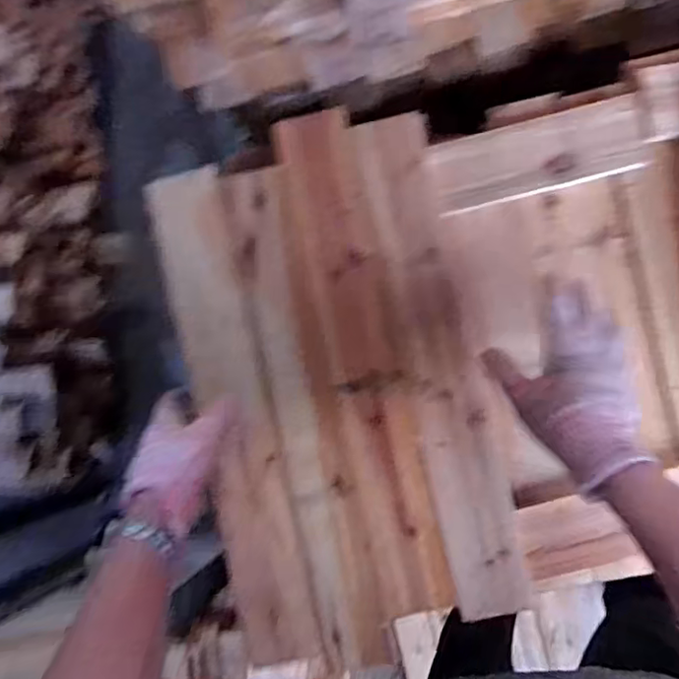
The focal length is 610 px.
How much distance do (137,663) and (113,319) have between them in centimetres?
118.6

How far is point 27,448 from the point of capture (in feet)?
4.597

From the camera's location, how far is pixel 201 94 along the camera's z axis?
708 millimetres

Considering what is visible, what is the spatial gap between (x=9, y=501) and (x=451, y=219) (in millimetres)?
1253

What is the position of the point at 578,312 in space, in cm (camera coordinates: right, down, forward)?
(20.2, -2.2, 48.7)

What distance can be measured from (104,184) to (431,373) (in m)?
1.206

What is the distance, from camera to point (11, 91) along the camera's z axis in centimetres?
136.2

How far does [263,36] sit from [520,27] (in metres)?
0.287

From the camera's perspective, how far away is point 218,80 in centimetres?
70.4

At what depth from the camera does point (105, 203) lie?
5.014ft

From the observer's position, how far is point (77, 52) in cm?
151.5

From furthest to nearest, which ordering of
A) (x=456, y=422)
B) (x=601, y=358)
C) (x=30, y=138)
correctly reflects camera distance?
1. (x=30, y=138)
2. (x=456, y=422)
3. (x=601, y=358)

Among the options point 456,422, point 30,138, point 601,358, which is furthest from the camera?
point 30,138

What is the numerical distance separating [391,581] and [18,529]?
41.22 inches

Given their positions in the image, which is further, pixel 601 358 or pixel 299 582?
pixel 299 582

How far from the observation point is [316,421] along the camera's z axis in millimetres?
616

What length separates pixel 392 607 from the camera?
593 millimetres

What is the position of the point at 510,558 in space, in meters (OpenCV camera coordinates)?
(0.169, 0.214, 0.577)

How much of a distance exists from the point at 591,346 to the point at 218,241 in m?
0.374

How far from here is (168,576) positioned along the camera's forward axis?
495 millimetres

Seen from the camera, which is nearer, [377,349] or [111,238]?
[377,349]

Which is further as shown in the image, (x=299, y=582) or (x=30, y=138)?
(x=30, y=138)

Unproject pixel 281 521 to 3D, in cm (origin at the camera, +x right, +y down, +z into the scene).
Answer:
(-5.5, 18.2, 62.0)
